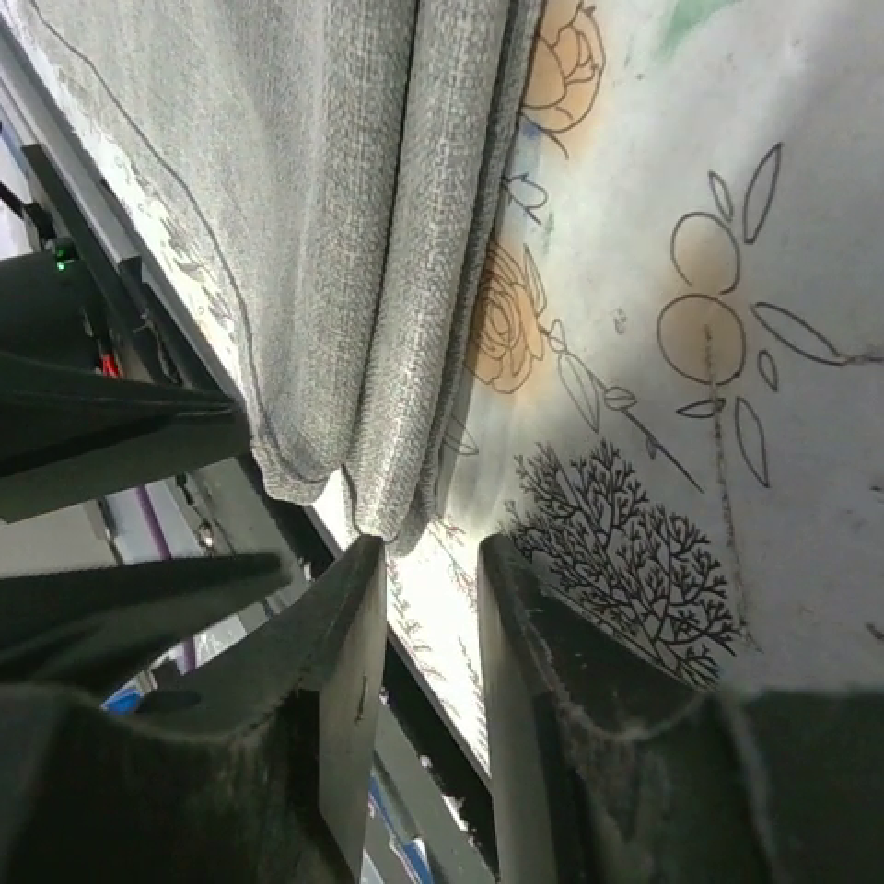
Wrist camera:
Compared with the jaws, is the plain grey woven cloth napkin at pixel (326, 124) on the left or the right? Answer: left
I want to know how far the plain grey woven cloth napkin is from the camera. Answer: 0.117 m
